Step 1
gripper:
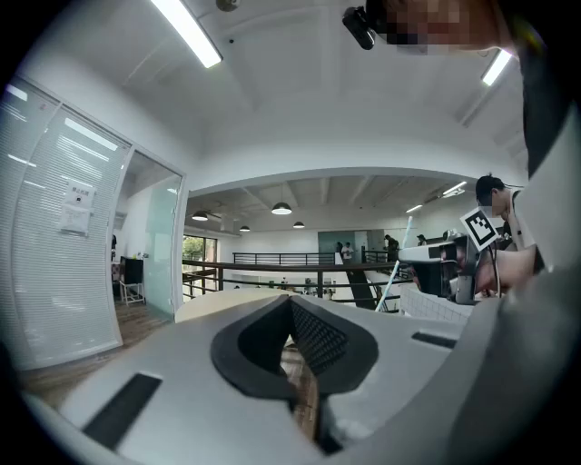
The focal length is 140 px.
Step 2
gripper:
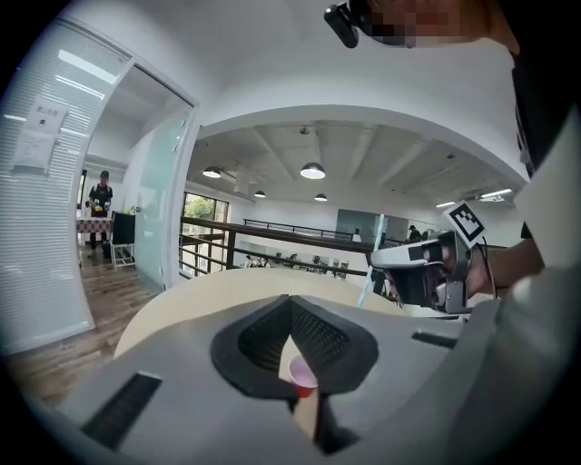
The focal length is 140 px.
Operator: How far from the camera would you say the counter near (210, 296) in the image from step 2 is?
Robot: It's 0.45 metres away.
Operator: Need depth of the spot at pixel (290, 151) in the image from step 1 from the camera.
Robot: 1.67 metres, roughly.
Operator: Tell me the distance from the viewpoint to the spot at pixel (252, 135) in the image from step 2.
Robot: That's 3.23 metres.
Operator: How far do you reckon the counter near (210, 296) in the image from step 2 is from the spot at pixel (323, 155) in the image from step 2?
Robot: Roughly 5.00 metres.
